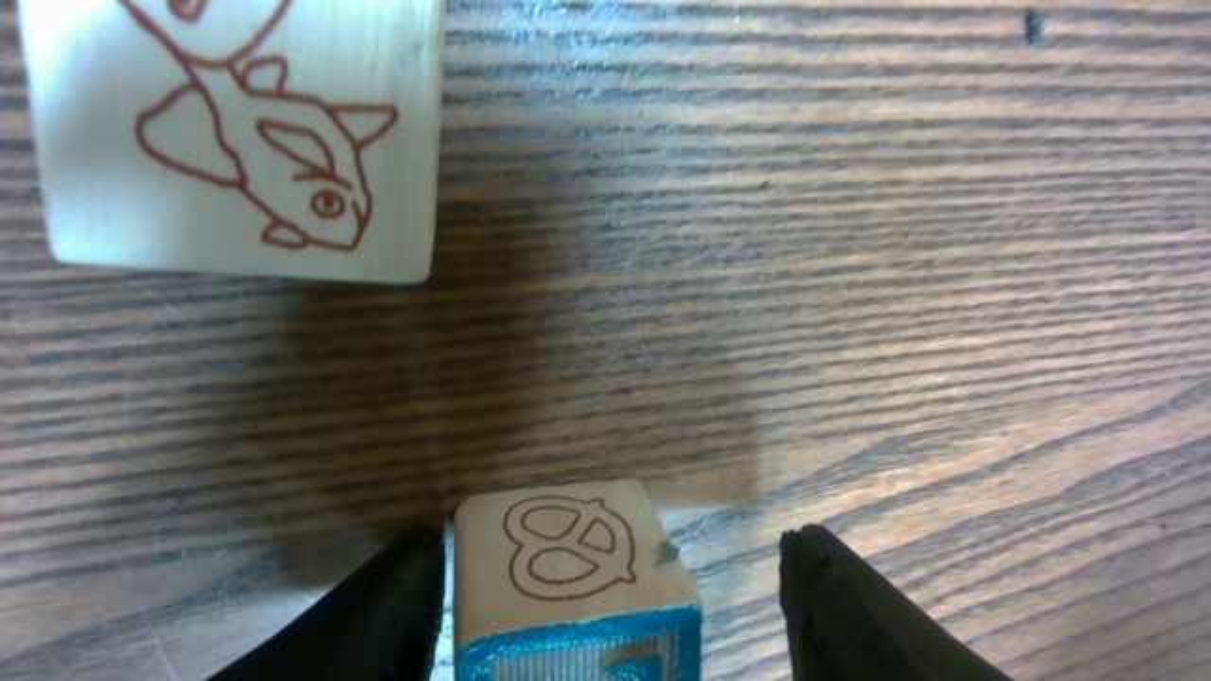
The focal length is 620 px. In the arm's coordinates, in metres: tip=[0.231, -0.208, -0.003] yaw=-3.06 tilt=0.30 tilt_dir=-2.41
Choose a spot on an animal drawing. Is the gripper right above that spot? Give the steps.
Animal drawing: pixel (250, 135)
Where the gripper would land: (601, 559)
Error right in the picture ≈ -0.034 m
Error up in the picture ≈ 0.061 m
Picture right, in the arm's axes = (cos(yaw), sin(yaw)) = (cos(-3.06), sin(-3.06)) = (-0.997, -0.082)
Picture up, in the arm's axes = (-sin(yaw), cos(yaw)) = (0.082, -0.997)
Move = error right × picture right + error up × picture up = -0.034 × (-0.997, -0.082) + 0.061 × (0.082, -0.997) = (0.039, -0.058) m
Goal = tip + move = (0.231, -0.208) + (0.039, -0.058) = (0.270, -0.266) m
Length of the move = √(0.039² + (-0.058)²) = 0.070 m
Lined up (within 0.02 m)? 0.070 ≥ 0.02, so no
